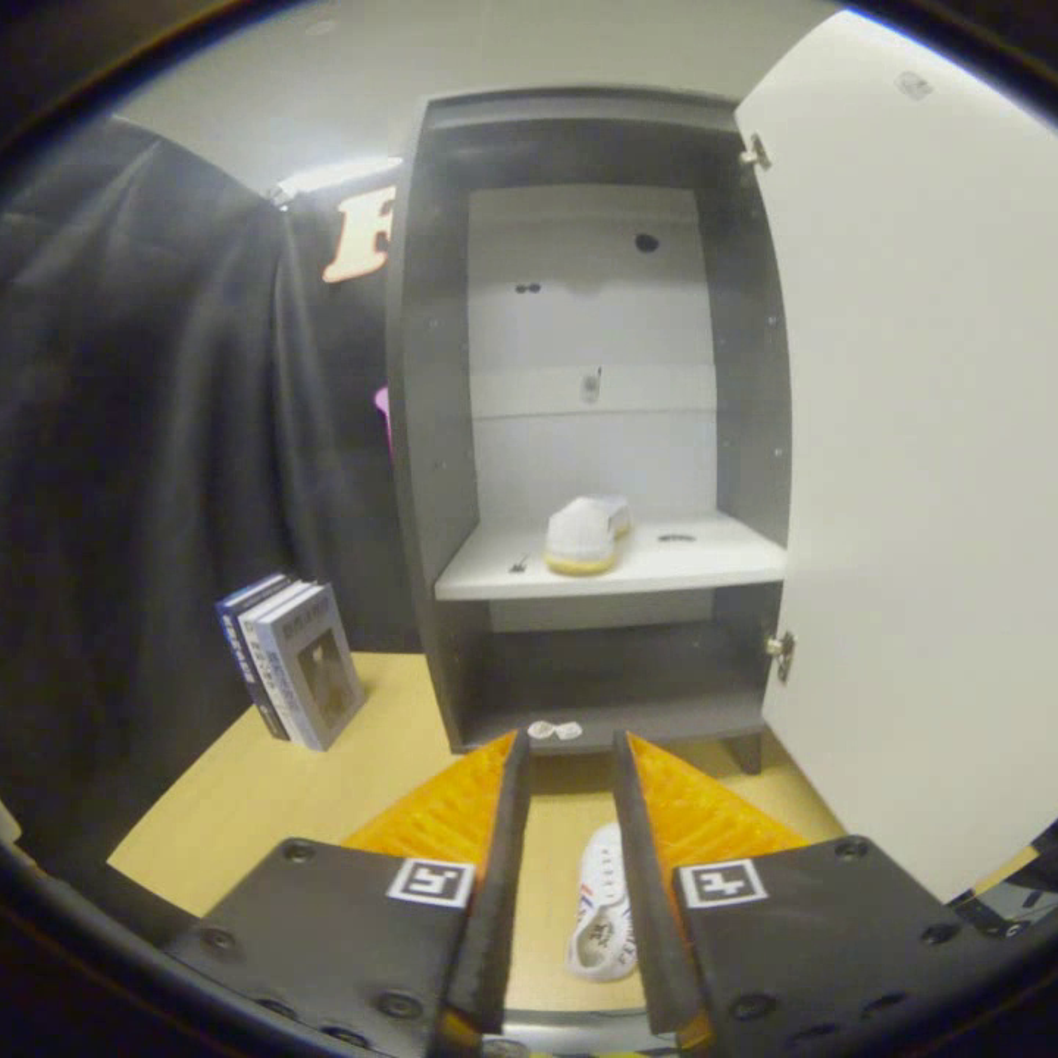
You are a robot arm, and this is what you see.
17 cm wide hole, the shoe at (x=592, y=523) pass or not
yes

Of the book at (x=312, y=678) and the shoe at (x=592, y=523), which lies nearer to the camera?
the shoe

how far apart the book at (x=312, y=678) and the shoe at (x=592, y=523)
That's roughly 0.499 m.

